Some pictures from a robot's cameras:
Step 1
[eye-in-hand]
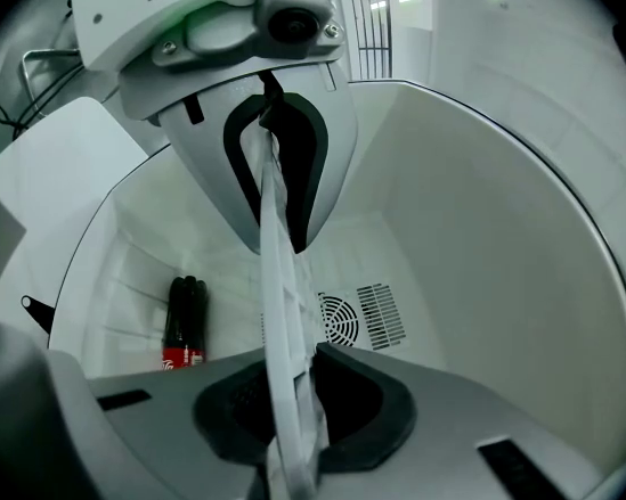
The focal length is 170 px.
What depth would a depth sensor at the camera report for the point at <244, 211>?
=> Its depth is about 8.6 centimetres.
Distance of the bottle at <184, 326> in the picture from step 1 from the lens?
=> It's 20.1 centimetres away.
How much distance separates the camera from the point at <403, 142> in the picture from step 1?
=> About 17.1 centimetres.
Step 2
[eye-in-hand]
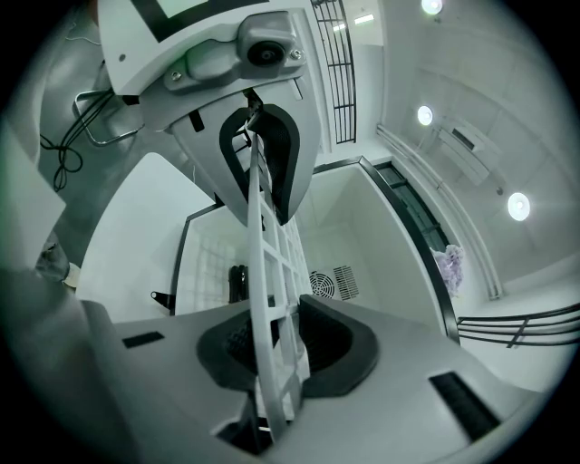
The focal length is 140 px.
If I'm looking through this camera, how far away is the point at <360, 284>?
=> It's roughly 32.3 centimetres from the lens.
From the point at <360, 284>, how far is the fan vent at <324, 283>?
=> It's about 9.5 centimetres.
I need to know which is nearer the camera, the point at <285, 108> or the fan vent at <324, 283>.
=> The point at <285, 108> is nearer the lens.
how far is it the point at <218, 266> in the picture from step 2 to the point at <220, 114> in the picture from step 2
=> They're about 36.8 centimetres apart.
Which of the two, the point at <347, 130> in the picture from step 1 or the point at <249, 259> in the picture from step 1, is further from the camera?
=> Probably the point at <249, 259> in the picture from step 1.
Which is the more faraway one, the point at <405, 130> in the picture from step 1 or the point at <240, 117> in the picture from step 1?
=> The point at <405, 130> in the picture from step 1 is farther.
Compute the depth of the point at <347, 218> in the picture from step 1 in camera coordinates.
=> I'd say 29.9 centimetres.
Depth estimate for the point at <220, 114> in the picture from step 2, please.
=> Somewhere near 6.2 centimetres.
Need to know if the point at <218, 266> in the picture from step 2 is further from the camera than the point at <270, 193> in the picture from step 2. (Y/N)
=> Y
